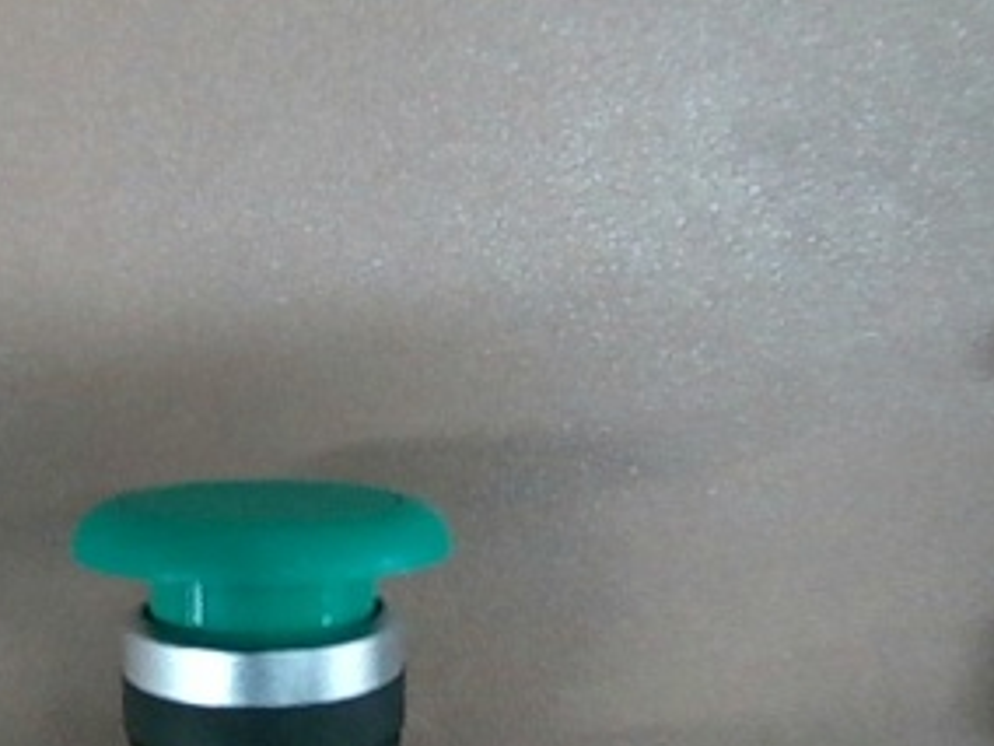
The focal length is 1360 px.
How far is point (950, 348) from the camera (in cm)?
16.6
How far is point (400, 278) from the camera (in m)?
0.17
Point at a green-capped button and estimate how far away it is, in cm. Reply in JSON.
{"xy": [267, 562], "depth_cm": 12.9}
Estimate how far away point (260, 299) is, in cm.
16.6
